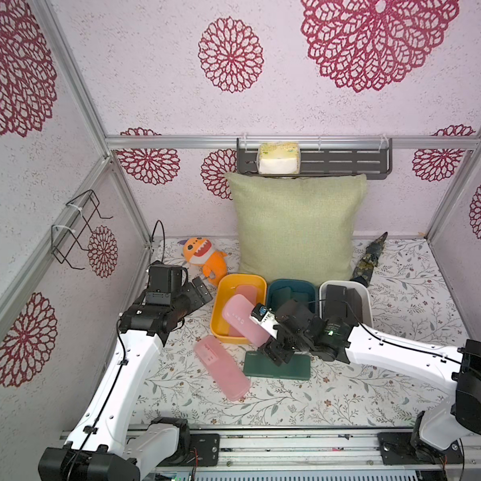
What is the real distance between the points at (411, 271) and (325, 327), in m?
0.688
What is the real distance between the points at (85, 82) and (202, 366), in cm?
86.8
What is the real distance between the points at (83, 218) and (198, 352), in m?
0.500
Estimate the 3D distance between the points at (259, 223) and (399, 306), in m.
0.559
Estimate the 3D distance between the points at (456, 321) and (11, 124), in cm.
131.1
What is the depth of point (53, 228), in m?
0.734
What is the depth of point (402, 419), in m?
0.804
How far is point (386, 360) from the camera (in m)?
0.513
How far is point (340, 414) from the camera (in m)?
0.812
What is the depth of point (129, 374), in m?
0.454
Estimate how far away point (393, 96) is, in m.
0.870
